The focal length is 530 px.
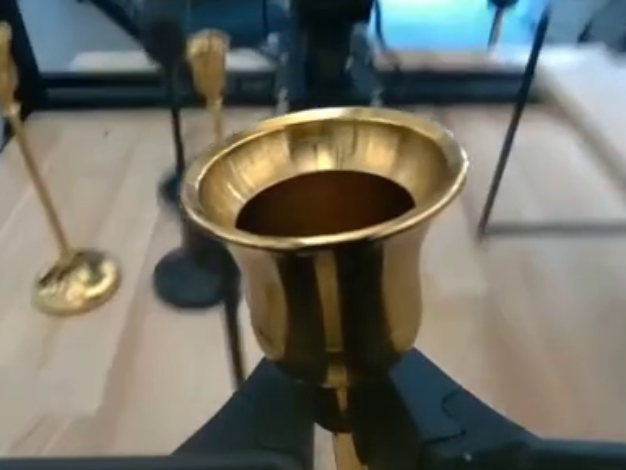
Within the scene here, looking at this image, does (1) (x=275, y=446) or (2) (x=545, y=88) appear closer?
(1) (x=275, y=446)

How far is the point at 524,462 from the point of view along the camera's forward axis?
44 millimetres

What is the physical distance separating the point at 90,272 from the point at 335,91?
1.164 feet

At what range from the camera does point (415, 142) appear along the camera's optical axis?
0.285 feet

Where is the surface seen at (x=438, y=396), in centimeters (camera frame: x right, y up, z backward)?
(1.7, -2.2, -7.3)

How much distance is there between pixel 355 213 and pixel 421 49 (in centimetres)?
73.8

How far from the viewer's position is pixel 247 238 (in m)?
0.066

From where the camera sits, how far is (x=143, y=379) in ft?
1.109

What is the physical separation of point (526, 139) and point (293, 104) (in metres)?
0.259

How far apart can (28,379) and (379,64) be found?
542 millimetres

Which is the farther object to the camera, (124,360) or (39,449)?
(124,360)

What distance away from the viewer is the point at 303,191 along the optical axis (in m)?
0.094

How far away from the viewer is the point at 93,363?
1.138ft

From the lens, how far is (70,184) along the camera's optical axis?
508mm

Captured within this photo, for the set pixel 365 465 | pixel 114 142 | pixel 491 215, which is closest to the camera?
pixel 365 465

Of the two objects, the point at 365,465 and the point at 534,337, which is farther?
the point at 534,337

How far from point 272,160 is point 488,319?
1.097ft

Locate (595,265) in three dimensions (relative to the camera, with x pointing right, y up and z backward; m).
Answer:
(0.227, -0.025, -0.436)

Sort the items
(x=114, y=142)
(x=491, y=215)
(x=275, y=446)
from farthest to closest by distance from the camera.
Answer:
1. (x=114, y=142)
2. (x=491, y=215)
3. (x=275, y=446)

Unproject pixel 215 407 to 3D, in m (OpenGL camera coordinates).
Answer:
(-0.062, -0.109, -0.325)

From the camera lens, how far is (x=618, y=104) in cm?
32.6

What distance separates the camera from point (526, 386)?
346 mm

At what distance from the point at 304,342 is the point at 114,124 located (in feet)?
1.951
